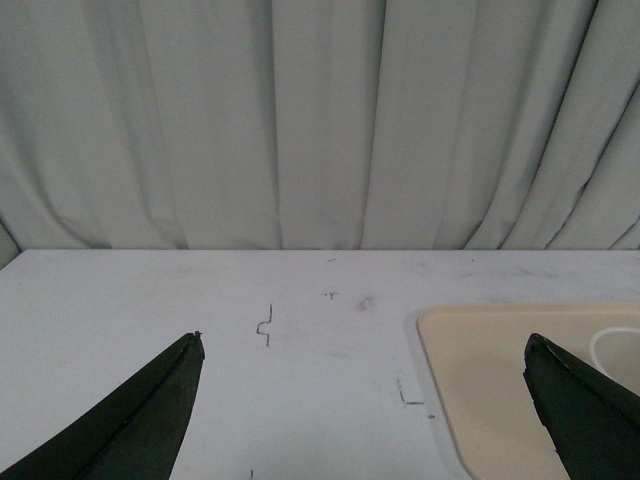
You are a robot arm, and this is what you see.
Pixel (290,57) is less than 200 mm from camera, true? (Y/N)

N

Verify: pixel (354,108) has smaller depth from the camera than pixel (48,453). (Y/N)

N

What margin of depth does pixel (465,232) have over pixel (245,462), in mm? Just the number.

275

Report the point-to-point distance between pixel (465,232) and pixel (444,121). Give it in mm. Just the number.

192

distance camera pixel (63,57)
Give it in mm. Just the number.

429

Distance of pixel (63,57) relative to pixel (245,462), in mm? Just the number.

452

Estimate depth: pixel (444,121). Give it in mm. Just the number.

478

